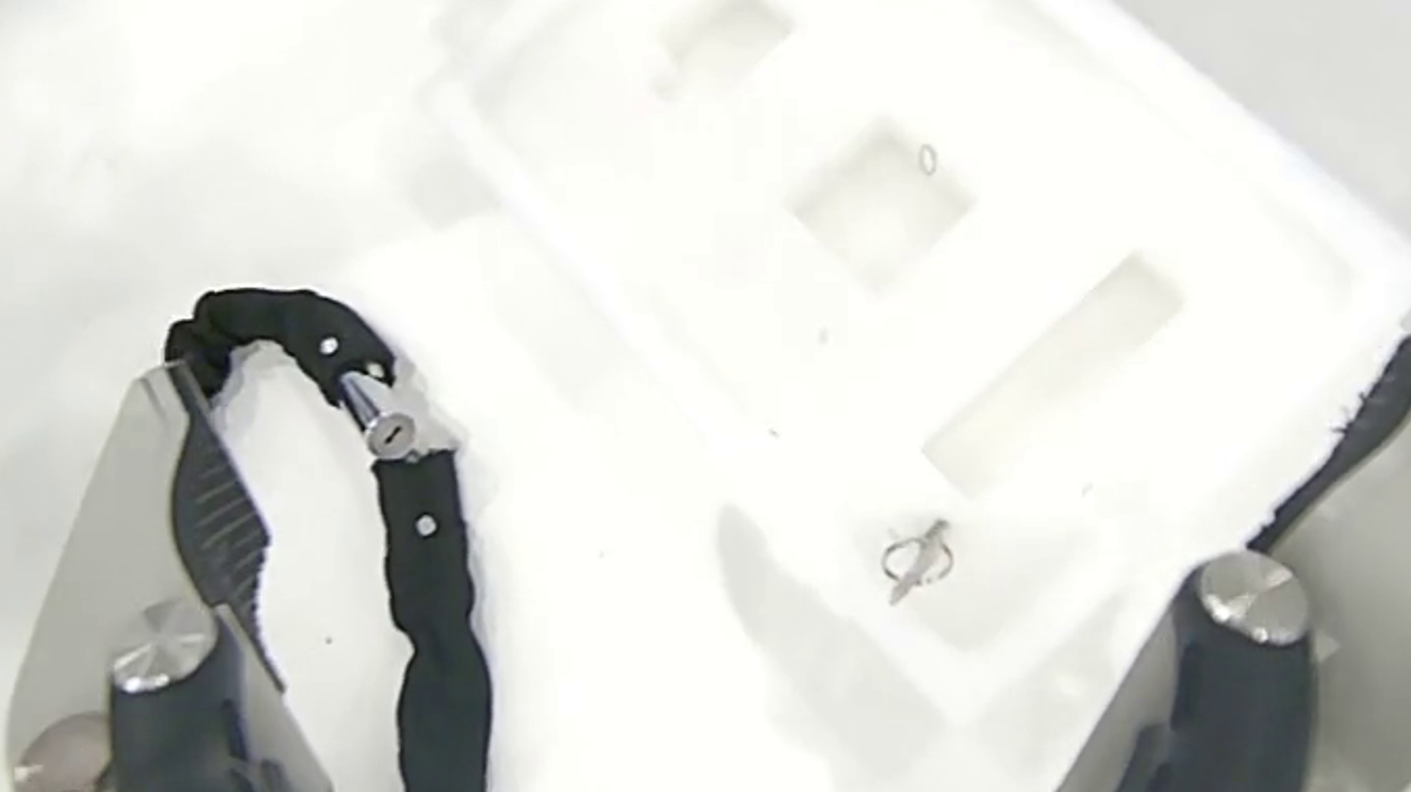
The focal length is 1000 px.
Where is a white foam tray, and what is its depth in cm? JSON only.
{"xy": [943, 253], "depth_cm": 33.8}
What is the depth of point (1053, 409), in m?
0.317
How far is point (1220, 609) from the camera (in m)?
0.075
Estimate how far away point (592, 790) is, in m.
0.338
